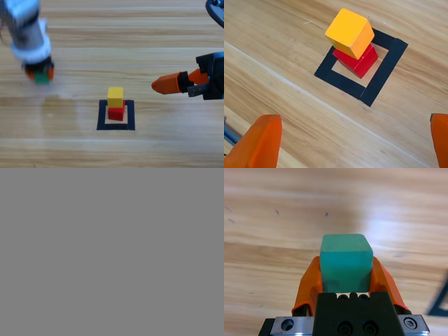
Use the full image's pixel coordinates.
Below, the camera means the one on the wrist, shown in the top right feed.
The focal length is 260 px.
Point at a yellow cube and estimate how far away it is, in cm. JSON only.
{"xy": [349, 32], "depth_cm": 29.6}
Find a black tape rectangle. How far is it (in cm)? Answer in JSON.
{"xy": [384, 70], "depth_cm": 36.2}
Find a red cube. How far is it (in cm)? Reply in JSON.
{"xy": [357, 61], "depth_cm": 33.3}
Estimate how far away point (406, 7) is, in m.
0.370
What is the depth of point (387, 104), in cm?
35.2
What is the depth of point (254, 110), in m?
0.413
